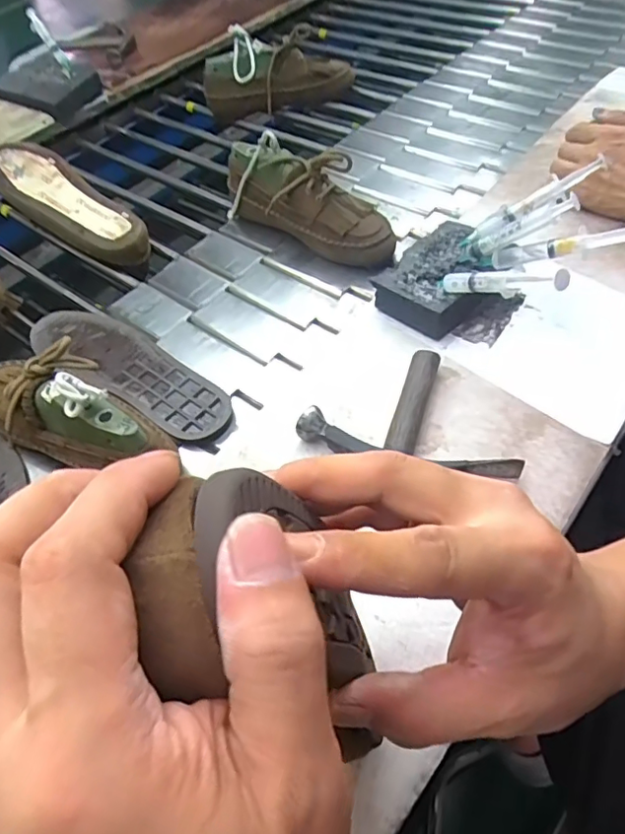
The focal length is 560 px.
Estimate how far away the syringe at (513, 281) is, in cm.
45.4
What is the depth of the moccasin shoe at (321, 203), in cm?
68.8
